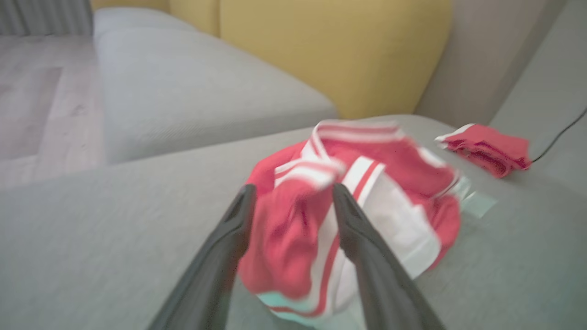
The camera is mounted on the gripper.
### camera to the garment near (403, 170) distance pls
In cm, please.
18.6

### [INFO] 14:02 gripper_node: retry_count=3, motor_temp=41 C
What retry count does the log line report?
3 retries

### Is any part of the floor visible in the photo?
Yes, part of the floor is visible in the upper left corner.

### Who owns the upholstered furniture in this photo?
The photo cannot show that.

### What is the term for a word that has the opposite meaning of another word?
A word with the opposite meaning of another is called an antonym.

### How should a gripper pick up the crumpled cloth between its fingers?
It should pinch a raised fold of the fabric gently and lift it slowly.

